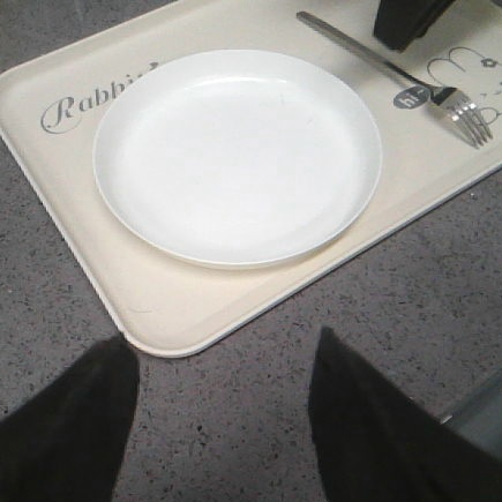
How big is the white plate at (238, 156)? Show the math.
Real size ≈ 18.1 cm
Opposite edges: (94, 158), (381, 158)
Apparent size = 381 - 94 = 287 px
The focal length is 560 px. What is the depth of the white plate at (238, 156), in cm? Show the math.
Distance from the camera = focal length * real size / apparent size = 560 * 18.1 / 287 = 35.3 cm
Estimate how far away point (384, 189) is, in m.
0.358
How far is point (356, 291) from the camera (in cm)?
32.0
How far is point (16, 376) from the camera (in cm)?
30.1
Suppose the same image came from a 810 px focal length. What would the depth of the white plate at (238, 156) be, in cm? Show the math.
Distance from the camera = focal length * real size / apparent size = 810 * 18.1 / 287 = 51.1 cm
